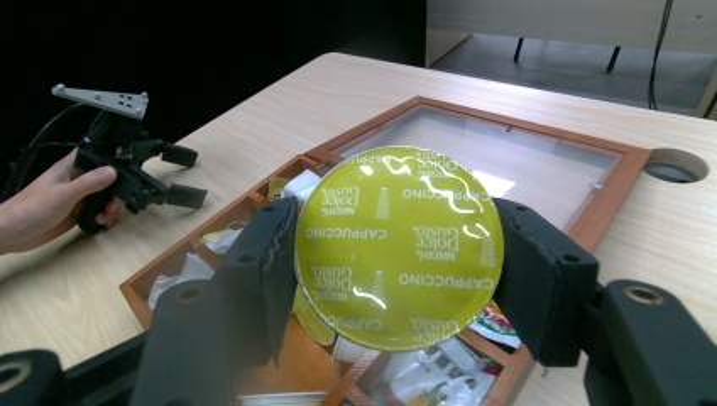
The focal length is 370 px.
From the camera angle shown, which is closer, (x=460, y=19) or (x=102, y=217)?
(x=102, y=217)

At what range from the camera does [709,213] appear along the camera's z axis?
0.942ft

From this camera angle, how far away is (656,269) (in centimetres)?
26.3

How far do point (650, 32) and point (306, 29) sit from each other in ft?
3.66

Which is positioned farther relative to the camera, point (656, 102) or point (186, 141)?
point (656, 102)

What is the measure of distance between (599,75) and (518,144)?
5.572 feet

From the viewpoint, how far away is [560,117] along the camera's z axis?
16.36 inches

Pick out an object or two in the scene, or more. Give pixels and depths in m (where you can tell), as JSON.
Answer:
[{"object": "yellow-lidded coffee capsule", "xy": [401, 249]}, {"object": "wooden box", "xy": [611, 190], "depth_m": 0.286}]

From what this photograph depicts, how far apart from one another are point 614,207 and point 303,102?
43.3 cm

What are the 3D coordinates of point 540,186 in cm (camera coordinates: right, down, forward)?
(16.2, -1.4, 32.5)

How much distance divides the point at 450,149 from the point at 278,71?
0.80 m

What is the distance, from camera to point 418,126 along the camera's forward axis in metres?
0.43

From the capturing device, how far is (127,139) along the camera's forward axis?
38.5 centimetres

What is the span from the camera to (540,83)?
1737 millimetres

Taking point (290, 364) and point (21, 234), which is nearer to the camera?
point (290, 364)

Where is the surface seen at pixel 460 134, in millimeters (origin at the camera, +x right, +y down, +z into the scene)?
(115, -76, 410)

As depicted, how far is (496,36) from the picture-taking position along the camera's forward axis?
2211 mm

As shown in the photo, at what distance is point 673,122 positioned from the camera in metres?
0.37
